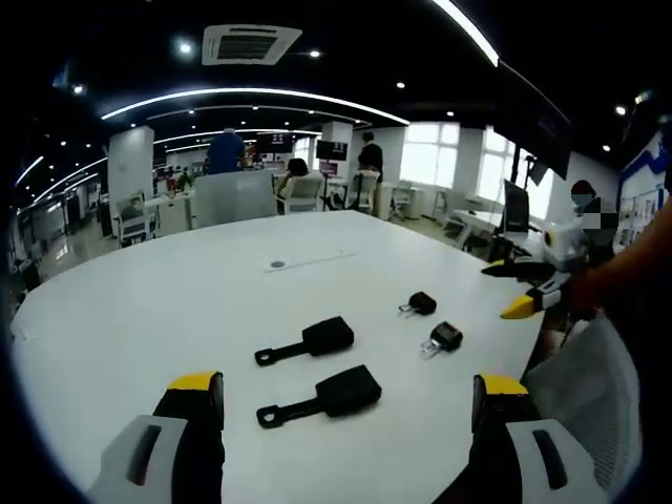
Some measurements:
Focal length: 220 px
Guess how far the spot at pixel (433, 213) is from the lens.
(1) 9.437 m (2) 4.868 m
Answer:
2
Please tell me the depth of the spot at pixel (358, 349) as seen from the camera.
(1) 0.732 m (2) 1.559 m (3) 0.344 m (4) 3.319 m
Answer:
3
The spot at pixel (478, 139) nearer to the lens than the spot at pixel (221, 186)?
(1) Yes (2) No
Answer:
2
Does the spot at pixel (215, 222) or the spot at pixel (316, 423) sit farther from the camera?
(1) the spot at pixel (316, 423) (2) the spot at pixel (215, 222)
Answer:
2
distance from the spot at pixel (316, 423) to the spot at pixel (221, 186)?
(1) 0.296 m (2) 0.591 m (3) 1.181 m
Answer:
3
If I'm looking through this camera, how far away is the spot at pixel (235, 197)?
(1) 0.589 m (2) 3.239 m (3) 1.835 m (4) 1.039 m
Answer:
4
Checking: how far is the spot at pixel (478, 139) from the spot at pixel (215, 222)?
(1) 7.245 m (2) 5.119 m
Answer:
2
